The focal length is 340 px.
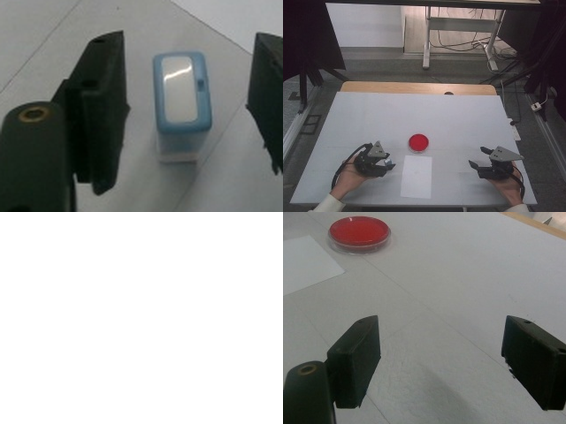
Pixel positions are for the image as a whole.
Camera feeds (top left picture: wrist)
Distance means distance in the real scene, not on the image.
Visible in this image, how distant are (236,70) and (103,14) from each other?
6.8cm

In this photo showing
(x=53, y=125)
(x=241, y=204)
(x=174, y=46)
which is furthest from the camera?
(x=174, y=46)

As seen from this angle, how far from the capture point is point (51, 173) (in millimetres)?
63

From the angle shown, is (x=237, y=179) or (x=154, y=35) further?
(x=154, y=35)

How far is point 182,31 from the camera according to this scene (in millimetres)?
159

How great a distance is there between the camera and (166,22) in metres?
0.161

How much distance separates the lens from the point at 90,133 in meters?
0.083

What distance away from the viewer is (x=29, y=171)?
0.207 ft

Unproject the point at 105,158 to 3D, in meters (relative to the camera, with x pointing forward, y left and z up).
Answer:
(0.086, 0.009, -0.013)

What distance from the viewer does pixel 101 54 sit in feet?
0.316

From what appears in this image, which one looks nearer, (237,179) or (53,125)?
(53,125)

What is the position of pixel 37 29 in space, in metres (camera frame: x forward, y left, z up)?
(0.166, 0.050, 0.037)

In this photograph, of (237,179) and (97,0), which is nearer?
(237,179)

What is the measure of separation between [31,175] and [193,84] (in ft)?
0.148

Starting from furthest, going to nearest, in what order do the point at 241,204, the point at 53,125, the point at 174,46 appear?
the point at 174,46 → the point at 241,204 → the point at 53,125

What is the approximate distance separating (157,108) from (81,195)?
0.069 meters

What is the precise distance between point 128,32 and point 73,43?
2.6cm

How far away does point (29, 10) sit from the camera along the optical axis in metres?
0.169

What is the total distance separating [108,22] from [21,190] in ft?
0.385

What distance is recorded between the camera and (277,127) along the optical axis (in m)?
0.090

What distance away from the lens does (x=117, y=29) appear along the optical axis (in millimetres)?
162

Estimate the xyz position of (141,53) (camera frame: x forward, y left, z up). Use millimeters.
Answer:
(157, 0, 24)
